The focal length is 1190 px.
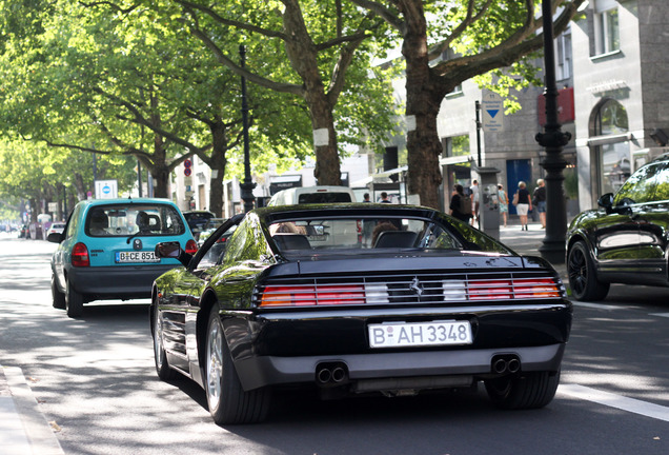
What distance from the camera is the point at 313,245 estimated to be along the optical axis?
7.61 metres

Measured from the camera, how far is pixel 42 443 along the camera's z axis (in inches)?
244

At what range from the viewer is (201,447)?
620cm

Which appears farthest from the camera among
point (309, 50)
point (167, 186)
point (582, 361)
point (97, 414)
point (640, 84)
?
point (167, 186)

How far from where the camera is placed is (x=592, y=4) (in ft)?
116

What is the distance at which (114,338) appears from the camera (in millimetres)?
12305

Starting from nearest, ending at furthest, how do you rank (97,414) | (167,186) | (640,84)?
1. (97,414)
2. (640,84)
3. (167,186)

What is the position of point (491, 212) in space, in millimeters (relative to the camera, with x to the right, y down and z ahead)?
(3746, -363, 28312)

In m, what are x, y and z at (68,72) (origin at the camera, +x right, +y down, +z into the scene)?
(-9.78, -5.72, 43.78)

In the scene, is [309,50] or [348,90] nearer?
[309,50]

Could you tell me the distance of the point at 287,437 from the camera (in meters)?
6.38

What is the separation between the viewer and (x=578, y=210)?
133 ft

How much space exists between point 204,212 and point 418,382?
31.4m

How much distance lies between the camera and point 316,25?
32.9 metres

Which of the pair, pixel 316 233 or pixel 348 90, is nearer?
pixel 316 233

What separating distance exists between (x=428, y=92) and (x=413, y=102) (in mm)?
321

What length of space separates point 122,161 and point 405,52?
45.3 meters

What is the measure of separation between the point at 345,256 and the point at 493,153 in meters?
40.7

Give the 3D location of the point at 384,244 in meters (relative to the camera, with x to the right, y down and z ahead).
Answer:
(0.31, 0.11, 7.43)

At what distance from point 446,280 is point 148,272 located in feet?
30.3

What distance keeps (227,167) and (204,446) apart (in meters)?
54.8

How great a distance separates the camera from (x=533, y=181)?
46.8 metres

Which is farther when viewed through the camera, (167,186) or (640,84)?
(167,186)
